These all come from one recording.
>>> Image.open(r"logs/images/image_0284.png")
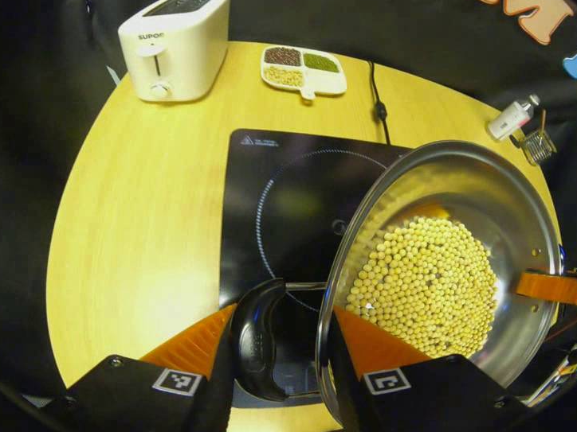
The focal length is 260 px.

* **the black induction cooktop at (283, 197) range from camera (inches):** 9.8
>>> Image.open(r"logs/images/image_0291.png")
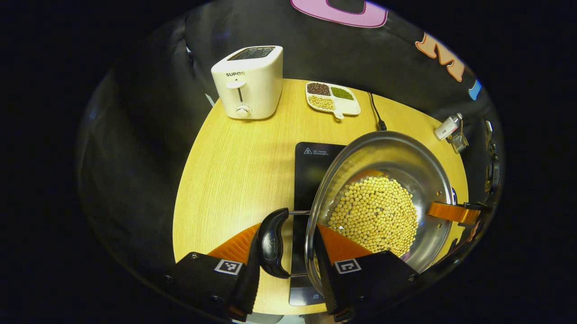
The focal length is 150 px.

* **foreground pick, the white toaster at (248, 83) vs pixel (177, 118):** white toaster at (248, 83)
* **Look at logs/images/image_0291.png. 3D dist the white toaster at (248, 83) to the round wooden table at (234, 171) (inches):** 7.2
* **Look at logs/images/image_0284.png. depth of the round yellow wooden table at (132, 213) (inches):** 9.8
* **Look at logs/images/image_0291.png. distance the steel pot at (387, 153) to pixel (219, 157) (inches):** 11.3
